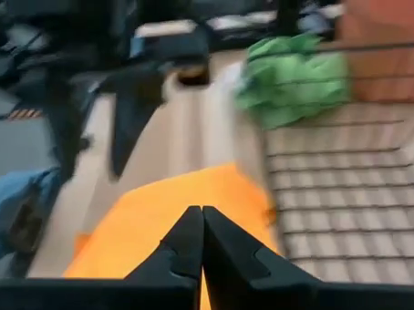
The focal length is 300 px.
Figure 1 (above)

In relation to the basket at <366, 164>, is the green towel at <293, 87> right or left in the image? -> Left.
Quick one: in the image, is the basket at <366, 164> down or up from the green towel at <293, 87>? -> Down.
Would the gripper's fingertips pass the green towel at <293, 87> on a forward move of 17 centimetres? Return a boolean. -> False
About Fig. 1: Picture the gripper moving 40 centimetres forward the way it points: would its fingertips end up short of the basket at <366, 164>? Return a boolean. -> False
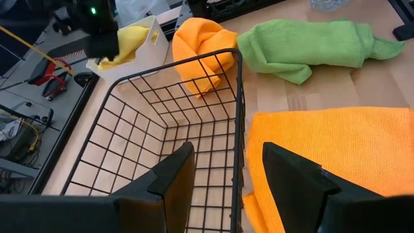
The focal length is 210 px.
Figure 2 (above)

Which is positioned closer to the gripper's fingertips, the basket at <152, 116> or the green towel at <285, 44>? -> The green towel.
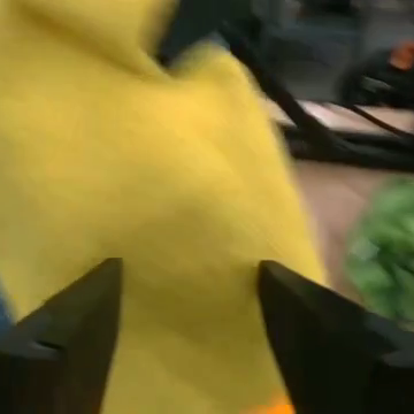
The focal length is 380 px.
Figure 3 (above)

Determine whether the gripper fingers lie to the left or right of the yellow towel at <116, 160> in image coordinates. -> Right.
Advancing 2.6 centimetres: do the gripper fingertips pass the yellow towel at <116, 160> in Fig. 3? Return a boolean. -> True
